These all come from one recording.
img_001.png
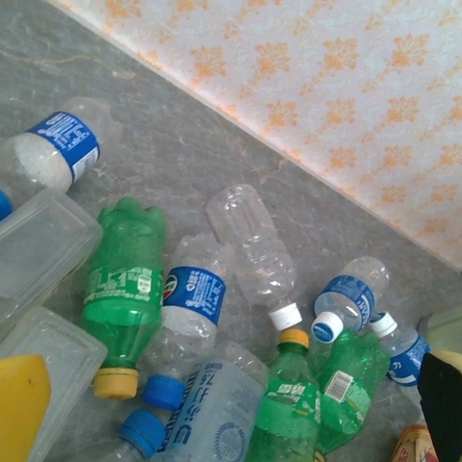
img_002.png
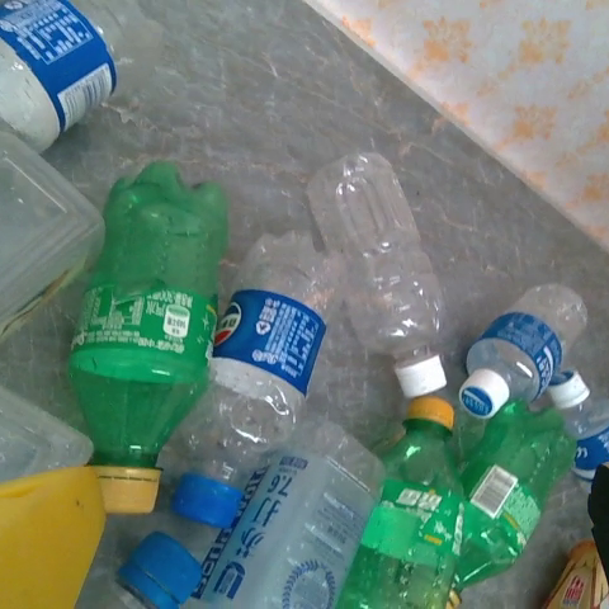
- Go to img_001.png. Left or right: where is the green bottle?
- Left.
